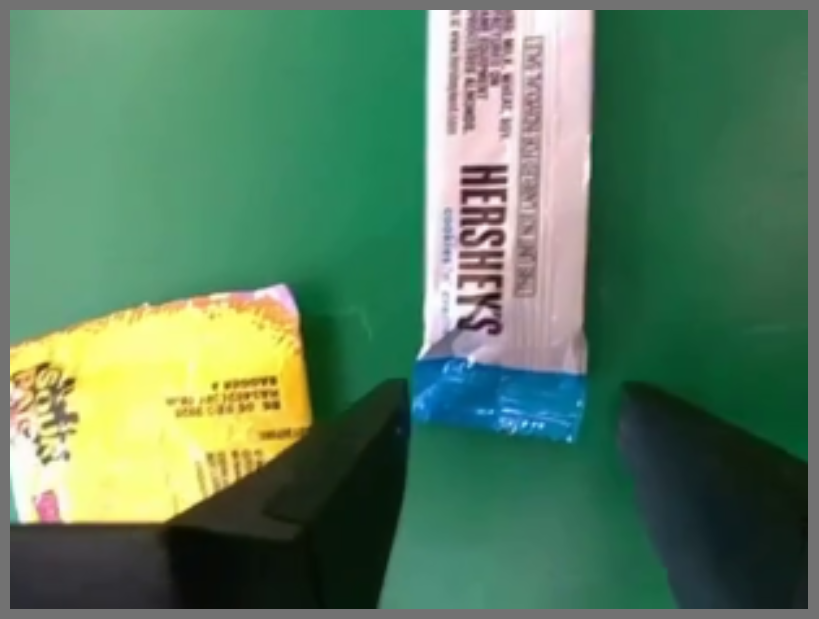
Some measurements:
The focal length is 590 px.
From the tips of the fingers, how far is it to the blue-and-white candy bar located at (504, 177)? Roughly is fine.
~0.04 m
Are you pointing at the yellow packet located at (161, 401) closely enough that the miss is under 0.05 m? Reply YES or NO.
NO
